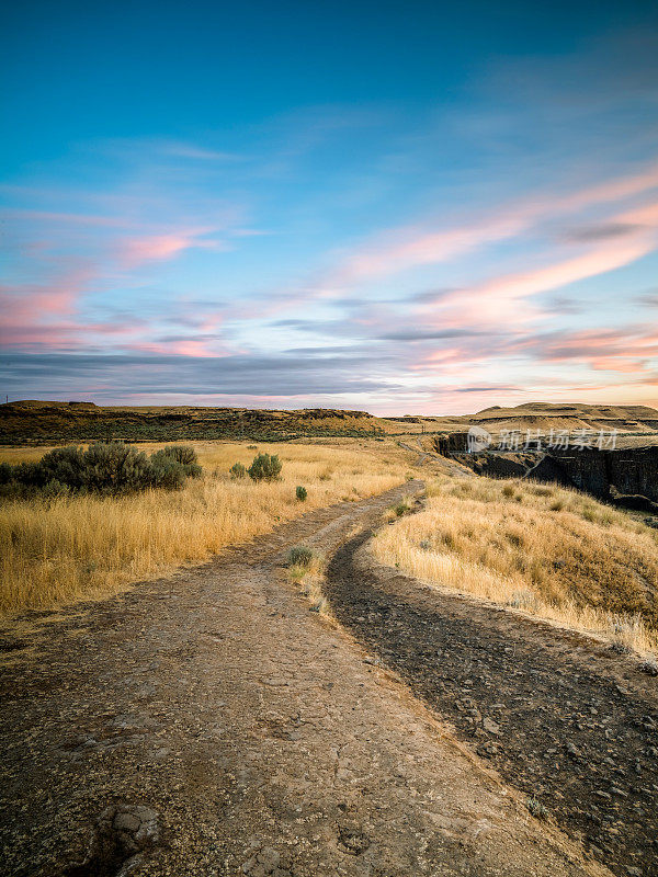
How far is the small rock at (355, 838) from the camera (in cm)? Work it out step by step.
Opposite edges: (338, 840), (369, 840)
True size ≈ 18.7 cm
Apparent size = 369 - 338 = 31 px
Focal length ≈ 440 px
Distance from the camera = focal length · true size / apparent size = 440 · 18.7 / 31 = 265.4 cm
